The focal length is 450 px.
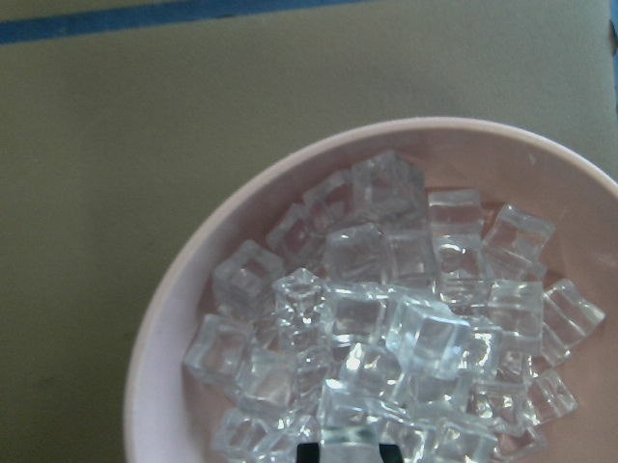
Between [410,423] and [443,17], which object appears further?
[443,17]

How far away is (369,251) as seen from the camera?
189 millimetres

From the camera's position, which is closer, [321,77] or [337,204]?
[337,204]

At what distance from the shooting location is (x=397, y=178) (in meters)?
0.176

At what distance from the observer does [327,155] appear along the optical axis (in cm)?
14.2

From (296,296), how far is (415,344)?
5.3 centimetres

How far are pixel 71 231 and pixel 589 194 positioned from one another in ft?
0.751

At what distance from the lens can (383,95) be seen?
0.235m

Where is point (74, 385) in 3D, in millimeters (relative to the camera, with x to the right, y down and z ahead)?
(-123, 81, 233)

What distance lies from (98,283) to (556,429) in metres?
0.235

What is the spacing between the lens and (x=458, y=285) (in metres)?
0.190

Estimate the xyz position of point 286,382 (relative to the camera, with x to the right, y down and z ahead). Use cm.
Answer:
(-1.0, 6.5, 19.1)

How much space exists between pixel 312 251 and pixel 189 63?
0.115 meters

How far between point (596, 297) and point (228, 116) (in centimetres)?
19.0

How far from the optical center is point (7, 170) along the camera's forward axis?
21.8 centimetres

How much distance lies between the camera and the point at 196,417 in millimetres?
191

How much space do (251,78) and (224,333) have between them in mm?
127

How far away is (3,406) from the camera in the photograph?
23.0cm

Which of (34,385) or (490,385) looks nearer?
(490,385)

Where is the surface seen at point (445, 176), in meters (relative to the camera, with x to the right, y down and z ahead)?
(0.055, -0.022, 0.182)

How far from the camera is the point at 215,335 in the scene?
0.191 meters
